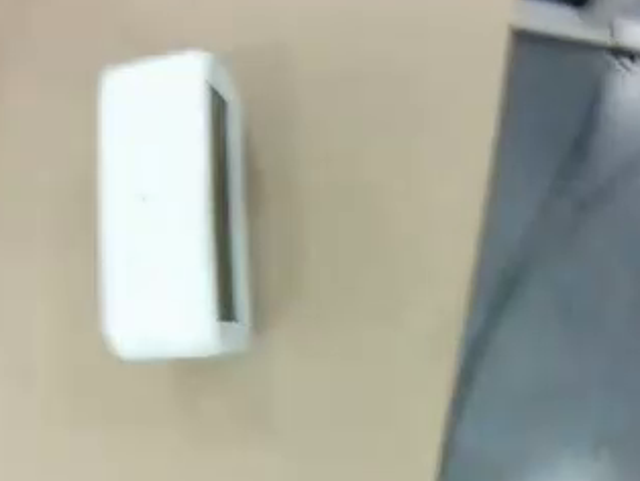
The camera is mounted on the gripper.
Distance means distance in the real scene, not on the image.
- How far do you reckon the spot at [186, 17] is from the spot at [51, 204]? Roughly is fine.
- approximately 13 centimetres
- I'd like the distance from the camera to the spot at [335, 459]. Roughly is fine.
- approximately 36 centimetres
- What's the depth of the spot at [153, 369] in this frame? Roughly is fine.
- approximately 37 centimetres
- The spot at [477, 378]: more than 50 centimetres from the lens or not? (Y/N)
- Y
